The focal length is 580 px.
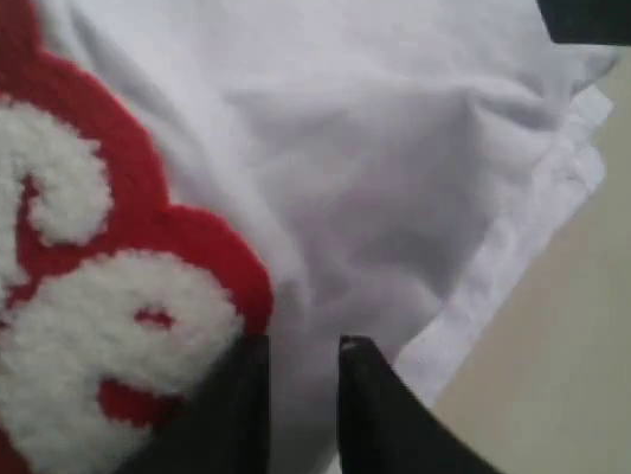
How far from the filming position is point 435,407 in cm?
22.0

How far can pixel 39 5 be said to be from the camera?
91mm

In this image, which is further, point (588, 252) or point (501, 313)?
point (588, 252)

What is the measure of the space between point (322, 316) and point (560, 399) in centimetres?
18.0

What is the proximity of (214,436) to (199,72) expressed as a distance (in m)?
0.06

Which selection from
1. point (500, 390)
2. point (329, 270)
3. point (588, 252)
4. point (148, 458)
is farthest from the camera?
point (588, 252)

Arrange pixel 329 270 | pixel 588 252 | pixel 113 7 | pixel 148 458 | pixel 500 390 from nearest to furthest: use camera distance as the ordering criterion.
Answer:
pixel 148 458 → pixel 113 7 → pixel 329 270 → pixel 500 390 → pixel 588 252

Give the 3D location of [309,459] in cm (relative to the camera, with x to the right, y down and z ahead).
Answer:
(-0.1, 4.8, 12.8)

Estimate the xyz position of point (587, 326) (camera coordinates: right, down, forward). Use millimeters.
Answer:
(128, 42, 280)

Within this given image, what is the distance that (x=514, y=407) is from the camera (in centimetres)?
24.5

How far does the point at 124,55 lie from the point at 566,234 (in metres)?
0.23

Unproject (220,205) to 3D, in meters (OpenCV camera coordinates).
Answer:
(-0.018, -0.006, 0.110)

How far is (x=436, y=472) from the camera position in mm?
72

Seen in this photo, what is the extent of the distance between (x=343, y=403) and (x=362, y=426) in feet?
0.06

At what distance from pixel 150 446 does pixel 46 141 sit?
5.1cm

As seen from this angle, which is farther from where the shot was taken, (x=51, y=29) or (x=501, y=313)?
(x=501, y=313)

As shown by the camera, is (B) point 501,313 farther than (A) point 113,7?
Yes

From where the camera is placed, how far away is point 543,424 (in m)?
0.25

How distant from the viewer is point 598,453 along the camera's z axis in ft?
0.90

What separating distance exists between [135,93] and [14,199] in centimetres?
2.7

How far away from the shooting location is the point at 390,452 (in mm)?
77

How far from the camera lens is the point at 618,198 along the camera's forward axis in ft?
0.99

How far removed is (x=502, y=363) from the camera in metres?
0.24
